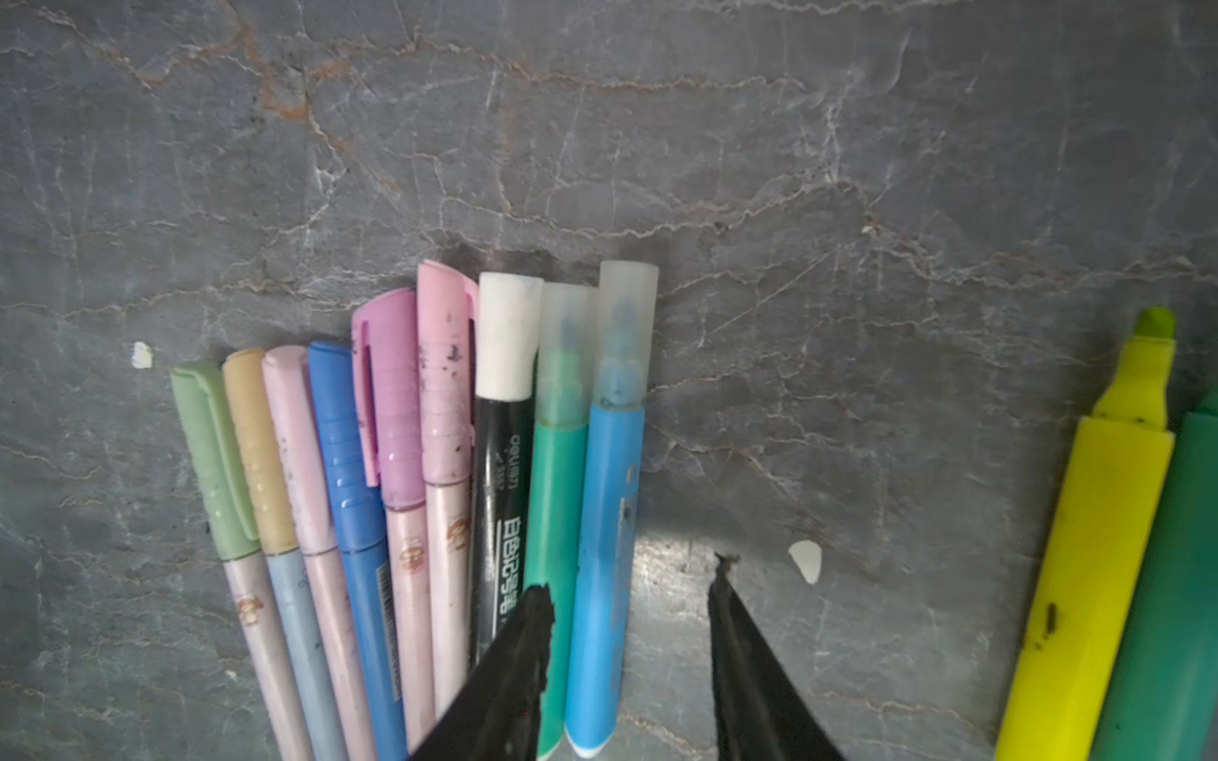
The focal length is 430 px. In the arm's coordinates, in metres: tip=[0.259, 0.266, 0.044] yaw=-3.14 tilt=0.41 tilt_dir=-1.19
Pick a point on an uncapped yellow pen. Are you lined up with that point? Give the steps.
Uncapped yellow pen: pixel (1107, 528)
Spot straight below the gripper: (633, 551)
Gap right in the picture ~ 0.112 m
Gap up in the picture ~ 0.014 m
Picture right, in the arm's axes = (cos(yaw), sin(yaw)) = (cos(-3.14), sin(-3.14)) = (-1.000, -0.002)
Picture up, in the arm's axes = (-sin(yaw), cos(yaw)) = (0.002, -1.000)
Move = gap right * picture right + gap up * picture up = 0.112 * (-1.000, -0.002) + 0.014 * (0.002, -1.000) = (-0.112, -0.014) m
New position = tip + move = (0.259, 0.266) + (-0.112, -0.014) = (0.147, 0.252) m
Distance to move = sqrt((-0.112)**2 + (-0.014)**2) = 0.113 m
Lined up (within 0.02 m)? 0.113 >= 0.02, so no
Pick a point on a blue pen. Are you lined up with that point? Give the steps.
Blue pen: pixel (604, 528)
Spot straight below the gripper: (633, 551)
Gap right in the picture ~ -0.008 m
Gap up in the picture ~ 0.007 m
Picture right, in the arm's axes = (cos(yaw), sin(yaw)) = (cos(-3.14), sin(-3.14)) = (-1.000, -0.002)
Picture up, in the arm's axes = (-sin(yaw), cos(yaw)) = (0.002, -1.000)
Move = gap right * picture right + gap up * picture up = -0.008 * (-1.000, -0.002) + 0.007 * (0.002, -1.000) = (0.008, -0.007) m
New position = tip + move = (0.259, 0.266) + (0.008, -0.007) = (0.267, 0.259) m
Distance to move = sqrt(0.008**2 + (-0.007)**2) = 0.011 m
Lined up (within 0.02 m)? 0.011 < 0.02, so yes
